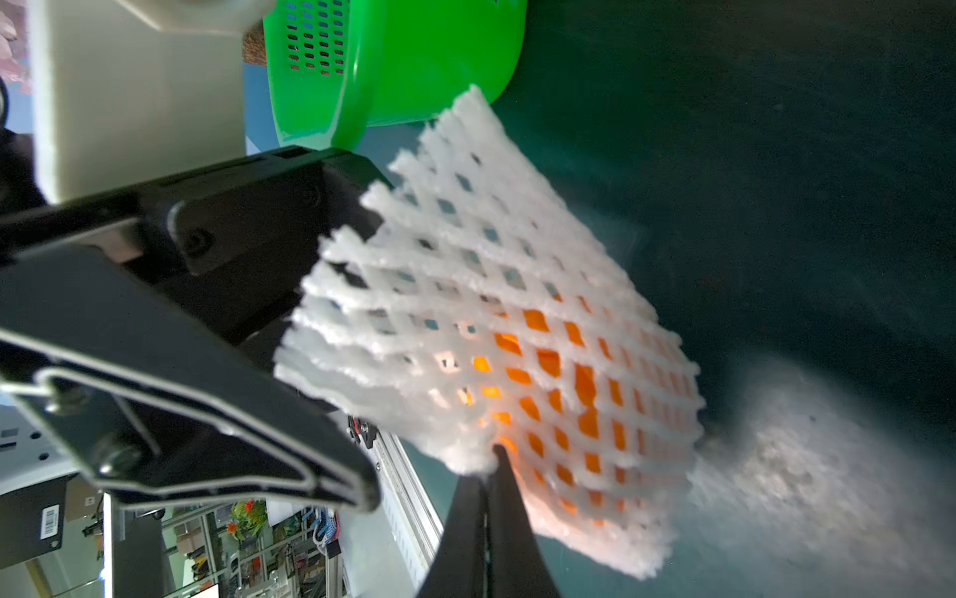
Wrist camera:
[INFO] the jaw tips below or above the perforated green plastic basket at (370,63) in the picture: below
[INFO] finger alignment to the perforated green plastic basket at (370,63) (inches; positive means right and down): (-1.7, -3.9)
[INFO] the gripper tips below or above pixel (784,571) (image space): above
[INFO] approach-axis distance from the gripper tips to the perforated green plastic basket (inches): 3.4
